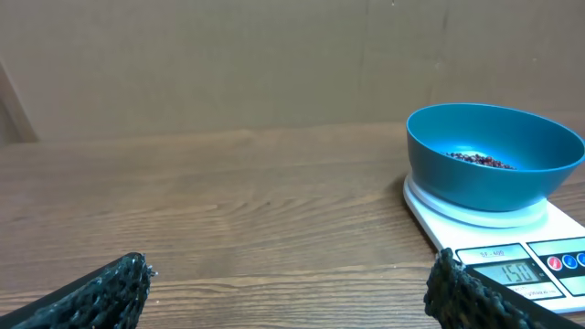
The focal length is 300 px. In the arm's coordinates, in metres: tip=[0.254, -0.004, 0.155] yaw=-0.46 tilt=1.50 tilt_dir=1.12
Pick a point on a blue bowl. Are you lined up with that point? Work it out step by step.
Blue bowl: pixel (506, 133)
Going straight down, the gripper lands: below the picture
Gap right in the picture ≈ 0.267 m
Gap up in the picture ≈ 0.281 m
Picture right, in the arm's axes = (cos(yaw), sin(yaw)) = (cos(-0.46), sin(-0.46)) = (0.896, -0.444)
Picture up, in the arm's axes = (-sin(yaw), cos(yaw)) = (0.444, 0.896)
Move = gap right × picture right + gap up × picture up = 0.267 × (0.896, -0.444) + 0.281 × (0.444, 0.896) = (0.364, 0.133) m
Target = tip + move = (0.254, -0.004) + (0.364, 0.133) = (0.618, 0.129) m
Length of the move = √(0.364² + 0.133²) = 0.388 m
Lined up (within 0.02 m)? 0.388 ≥ 0.02, so no
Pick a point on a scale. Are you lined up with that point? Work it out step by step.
Scale: pixel (521, 246)
Going straight down, the gripper lands: below the picture
Gap right in the picture ≈ 0.218 m
Gap up in the picture ≈ 0.146 m
Picture right, in the arm's axes = (cos(yaw), sin(yaw)) = (cos(-0.46), sin(-0.46)) = (0.896, -0.444)
Picture up, in the arm's axes = (-sin(yaw), cos(yaw)) = (0.444, 0.896)
Move = gap right × picture right + gap up × picture up = 0.218 × (0.896, -0.444) + 0.146 × (0.444, 0.896) = (0.260, 0.034) m
Target = tip + move = (0.254, -0.004) + (0.260, 0.034) = (0.514, 0.030) m
Length of the move = √(0.260² + 0.034²) = 0.262 m
Lined up (within 0.02 m)? 0.262 ≥ 0.02, so no
